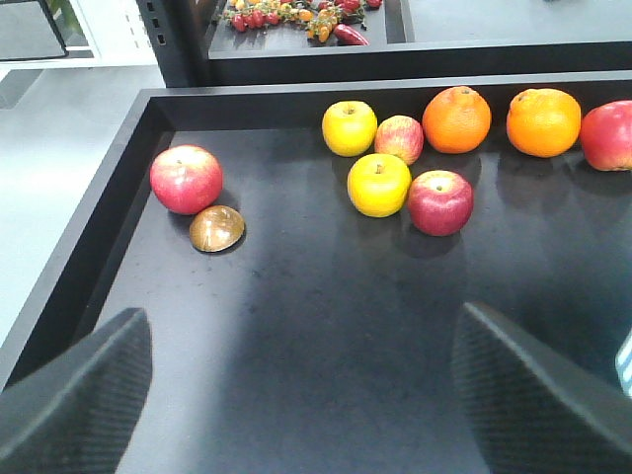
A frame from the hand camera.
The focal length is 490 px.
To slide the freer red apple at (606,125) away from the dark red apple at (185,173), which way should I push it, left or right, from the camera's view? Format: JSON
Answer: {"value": "right"}
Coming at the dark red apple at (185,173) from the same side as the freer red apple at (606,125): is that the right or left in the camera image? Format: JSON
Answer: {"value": "right"}
